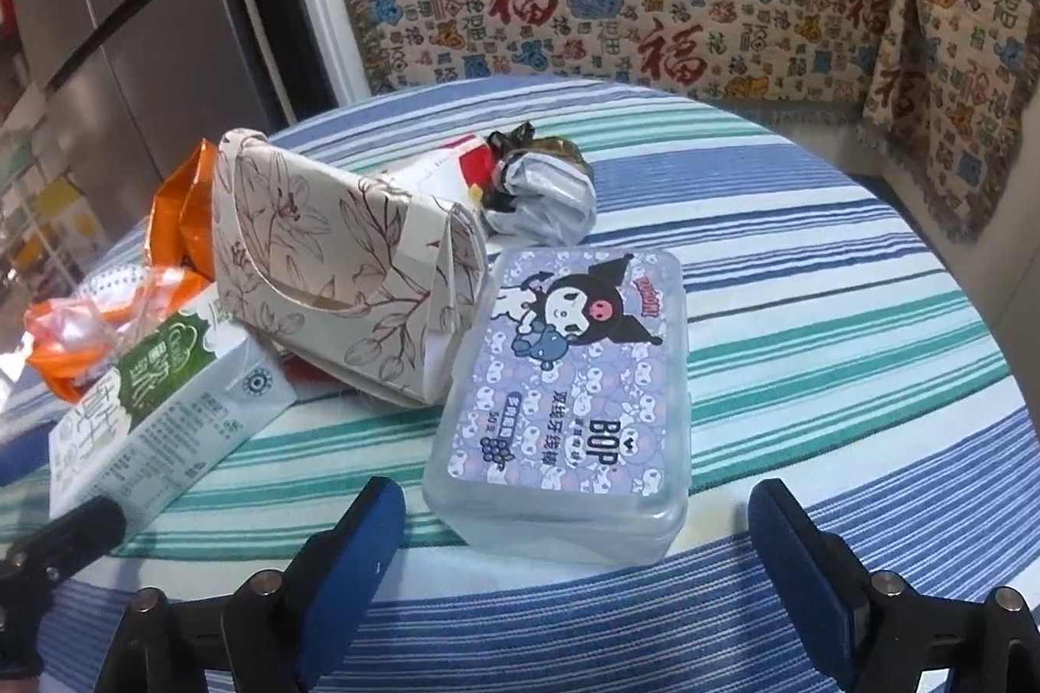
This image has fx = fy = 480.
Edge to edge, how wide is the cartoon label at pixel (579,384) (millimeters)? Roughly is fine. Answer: 48
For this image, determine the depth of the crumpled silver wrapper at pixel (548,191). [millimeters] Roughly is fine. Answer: 180
